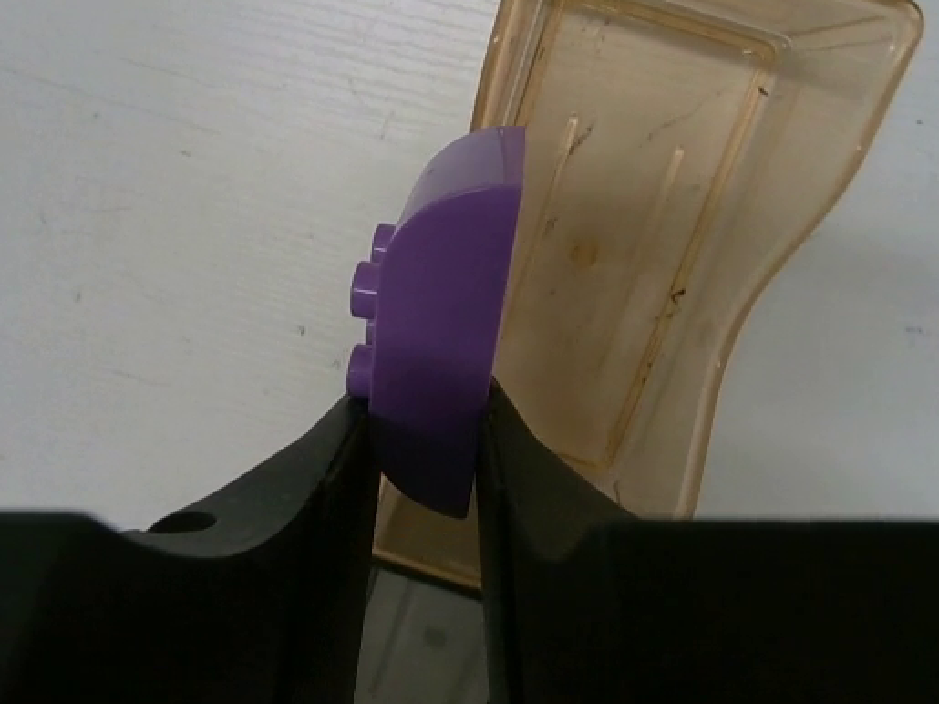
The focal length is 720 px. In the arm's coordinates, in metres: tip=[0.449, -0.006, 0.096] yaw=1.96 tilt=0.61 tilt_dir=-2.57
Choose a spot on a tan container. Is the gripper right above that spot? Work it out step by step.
Tan container: at (679, 137)
Where the gripper would land: (429, 391)
Offset right in the picture ≈ 0.060 m
Offset up in the picture ≈ 0.048 m
Picture right, in the arm's axes = (cos(yaw), sin(yaw)) = (cos(1.96), sin(1.96)) = (-0.379, 0.925)
Picture up, in the arm's axes = (-sin(yaw), cos(yaw)) = (-0.925, -0.379)
Move = offset right · picture right + offset up · picture up = 0.060 · (-0.379, 0.925) + 0.048 · (-0.925, -0.379) = (-0.067, 0.037) m
Target = tip + move = (0.449, -0.006) + (-0.067, 0.037) = (0.382, 0.031) m
Distance to move = √((-0.067)² + 0.037²) = 0.077 m
Lined up (within 0.02 m)? 0.077 ≥ 0.02, so no
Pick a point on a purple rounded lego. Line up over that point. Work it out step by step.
Purple rounded lego: at (445, 301)
Where the gripper would land: (429, 391)
Offset right in the picture ≈ 0.007 m
Offset up in the picture ≈ 0.027 m
Picture right, in the arm's axes = (cos(yaw), sin(yaw)) = (cos(1.96), sin(1.96)) = (-0.379, 0.925)
Picture up, in the arm's axes = (-sin(yaw), cos(yaw)) = (-0.925, -0.379)
Move = offset right · picture right + offset up · picture up = 0.007 · (-0.379, 0.925) + 0.027 · (-0.925, -0.379) = (-0.028, -0.004) m
Target = tip + move = (0.449, -0.006) + (-0.028, -0.004) = (0.421, -0.010) m
Distance to move = √((-0.028)² + (-0.004)²) = 0.028 m
Lined up before the move (within 0.02 m)? 0.028 ≥ 0.02, so no
